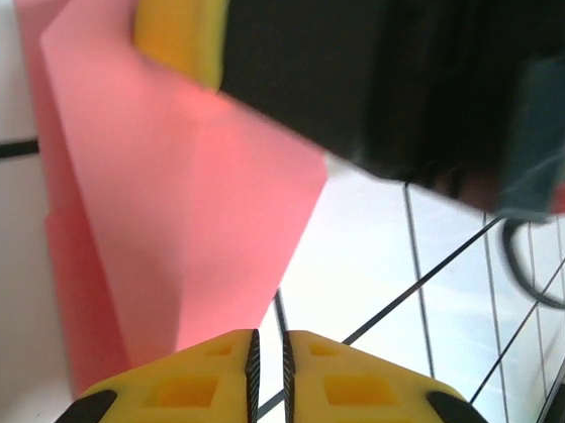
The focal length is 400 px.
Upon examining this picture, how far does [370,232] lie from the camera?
0.19 m

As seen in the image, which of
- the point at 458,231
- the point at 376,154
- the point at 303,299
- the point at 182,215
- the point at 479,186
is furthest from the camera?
the point at 458,231

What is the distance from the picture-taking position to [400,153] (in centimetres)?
8.7

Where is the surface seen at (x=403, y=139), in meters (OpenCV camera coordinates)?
(0.026, -0.015, 0.086)

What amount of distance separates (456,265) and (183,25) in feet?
0.73

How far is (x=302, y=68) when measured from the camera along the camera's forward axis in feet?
0.27

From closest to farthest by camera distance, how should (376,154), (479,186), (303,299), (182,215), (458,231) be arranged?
(479,186) → (376,154) → (182,215) → (303,299) → (458,231)

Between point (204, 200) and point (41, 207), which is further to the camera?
point (204, 200)

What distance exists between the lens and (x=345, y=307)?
173mm

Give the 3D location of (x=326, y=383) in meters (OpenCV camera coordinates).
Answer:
(0.008, 0.030, 0.070)

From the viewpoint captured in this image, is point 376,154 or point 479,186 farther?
point 376,154

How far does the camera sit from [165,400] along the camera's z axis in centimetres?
7.0

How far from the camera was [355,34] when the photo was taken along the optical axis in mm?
78

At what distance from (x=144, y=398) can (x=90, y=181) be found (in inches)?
2.31

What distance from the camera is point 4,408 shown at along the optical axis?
8.7 cm

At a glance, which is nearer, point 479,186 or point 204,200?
point 479,186

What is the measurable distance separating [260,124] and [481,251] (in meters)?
0.21

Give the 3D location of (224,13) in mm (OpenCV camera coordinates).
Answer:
(-12, -41, 81)

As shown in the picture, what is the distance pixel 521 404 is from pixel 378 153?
0.35m

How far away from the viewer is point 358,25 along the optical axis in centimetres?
7.8

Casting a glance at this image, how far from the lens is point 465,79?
0.270 ft

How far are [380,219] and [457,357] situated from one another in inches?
4.83

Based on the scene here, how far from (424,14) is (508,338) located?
1.037ft
